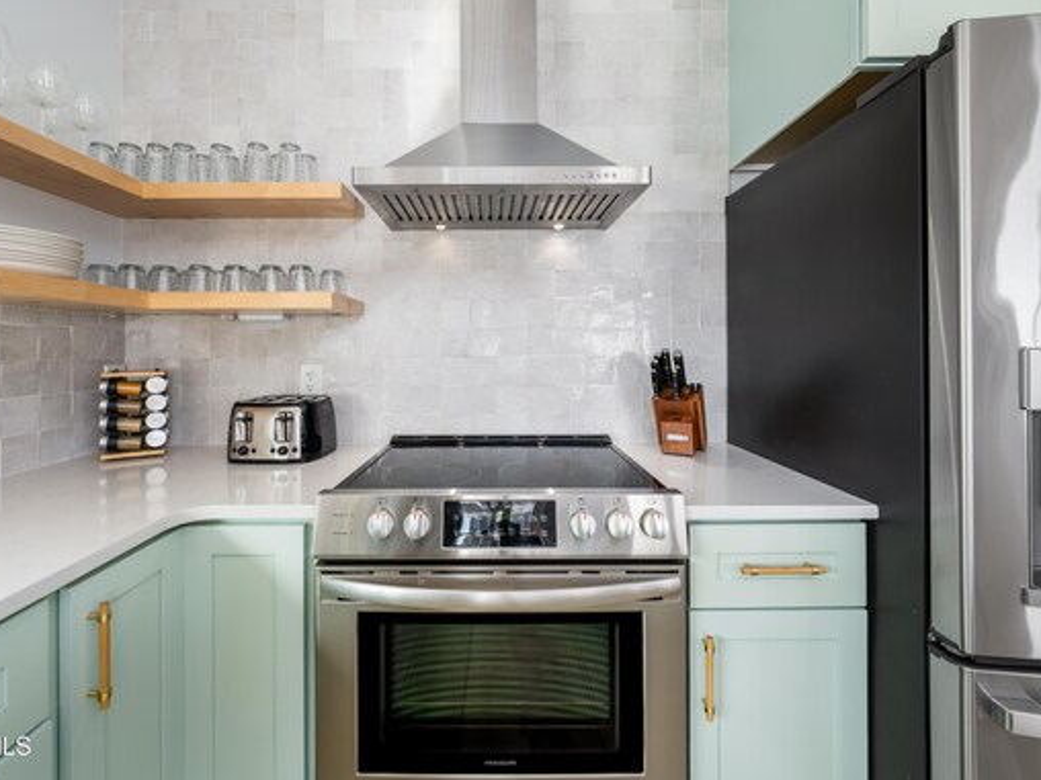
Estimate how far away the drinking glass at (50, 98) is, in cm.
143.7
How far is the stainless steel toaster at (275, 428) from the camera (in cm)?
179.9
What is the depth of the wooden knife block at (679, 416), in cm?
192.1
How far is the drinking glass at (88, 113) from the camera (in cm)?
155.2
